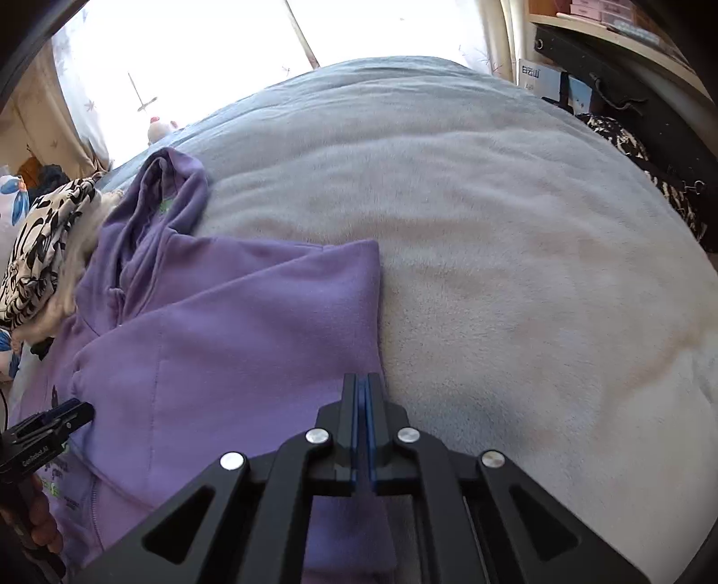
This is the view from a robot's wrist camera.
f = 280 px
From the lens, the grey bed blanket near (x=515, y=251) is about 175 millimetres away.
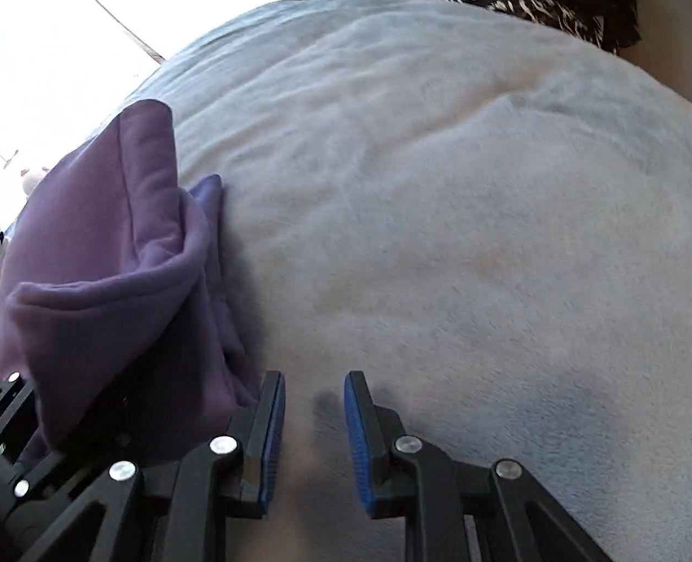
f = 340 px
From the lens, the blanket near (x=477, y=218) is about 173 millimetres away.
